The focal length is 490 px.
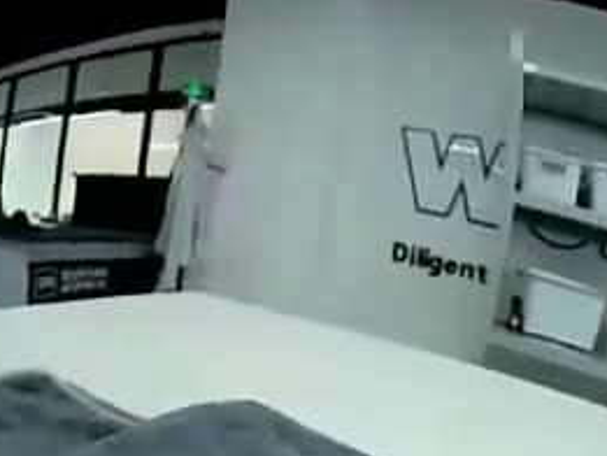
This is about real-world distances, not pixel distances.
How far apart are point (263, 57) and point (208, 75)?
40.33 inches

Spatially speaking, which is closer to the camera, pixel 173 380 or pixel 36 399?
pixel 36 399

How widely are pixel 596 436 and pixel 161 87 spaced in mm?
3915

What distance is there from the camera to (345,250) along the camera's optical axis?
2.727m

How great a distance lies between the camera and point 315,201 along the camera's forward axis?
9.063 feet

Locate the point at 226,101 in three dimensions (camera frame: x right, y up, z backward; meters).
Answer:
(-0.419, 0.769, -2.876)

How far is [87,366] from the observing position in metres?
0.479

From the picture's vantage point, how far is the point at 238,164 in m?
2.846

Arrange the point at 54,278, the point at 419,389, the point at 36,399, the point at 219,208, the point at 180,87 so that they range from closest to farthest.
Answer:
the point at 36,399 → the point at 419,389 → the point at 54,278 → the point at 219,208 → the point at 180,87

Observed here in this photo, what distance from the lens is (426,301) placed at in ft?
8.472

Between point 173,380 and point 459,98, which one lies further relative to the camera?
point 459,98

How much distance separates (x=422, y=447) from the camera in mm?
435

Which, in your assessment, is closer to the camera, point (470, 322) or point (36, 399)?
point (36, 399)

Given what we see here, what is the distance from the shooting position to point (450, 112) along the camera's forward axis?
260.0 centimetres

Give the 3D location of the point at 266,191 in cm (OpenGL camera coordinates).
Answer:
(-20.5, 20.5, -281.2)

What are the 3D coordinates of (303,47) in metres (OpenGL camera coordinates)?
(0.050, 1.073, -2.803)

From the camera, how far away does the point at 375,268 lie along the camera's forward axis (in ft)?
8.786

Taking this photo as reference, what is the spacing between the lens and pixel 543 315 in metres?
1.994

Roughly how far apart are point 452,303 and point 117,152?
9.686ft

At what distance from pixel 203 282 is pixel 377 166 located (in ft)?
3.962

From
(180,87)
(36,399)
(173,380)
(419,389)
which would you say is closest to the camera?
(36,399)

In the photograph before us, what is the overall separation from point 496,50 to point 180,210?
6.591ft

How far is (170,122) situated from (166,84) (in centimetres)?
34.0
